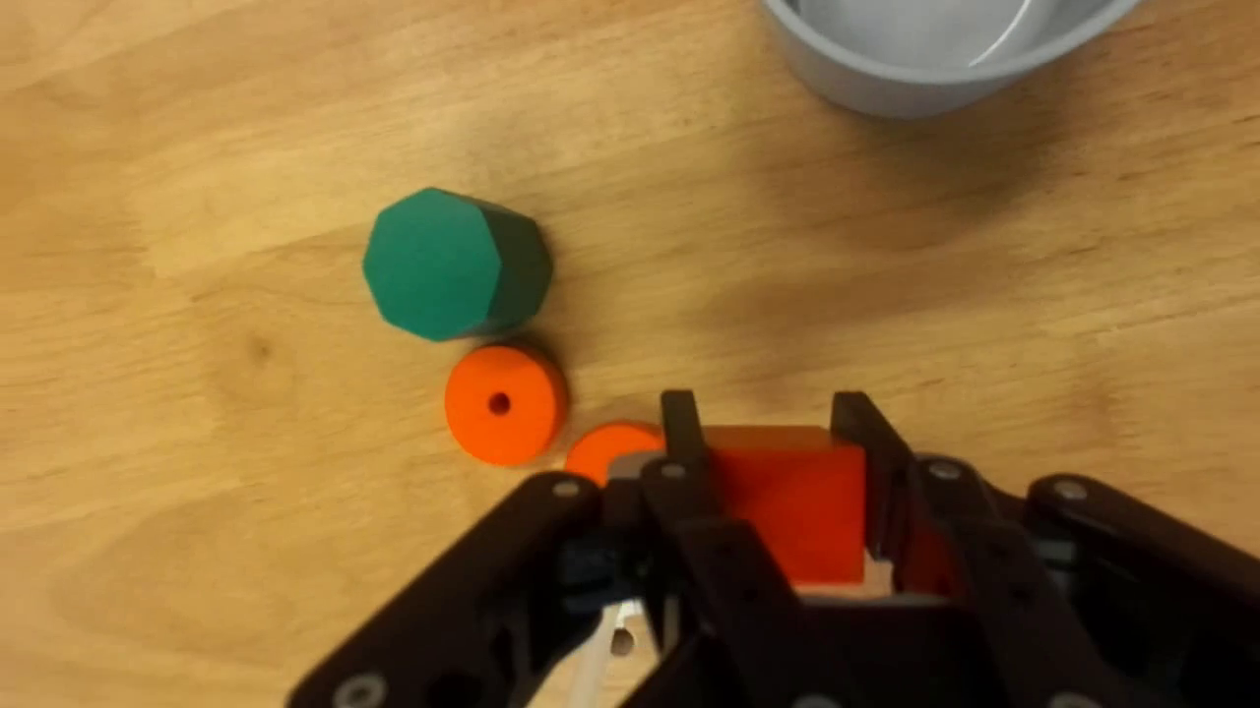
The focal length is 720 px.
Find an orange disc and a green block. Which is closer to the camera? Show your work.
Orange disc: at (505, 384), depth ≈ 21.1 cm
Green block: at (457, 259), depth ≈ 18.0 cm
Depths: 18.0 < 21.1
Closer to the camera: green block
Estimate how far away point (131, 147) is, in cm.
24.4
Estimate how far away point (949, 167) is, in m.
0.189
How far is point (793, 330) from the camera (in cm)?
20.2
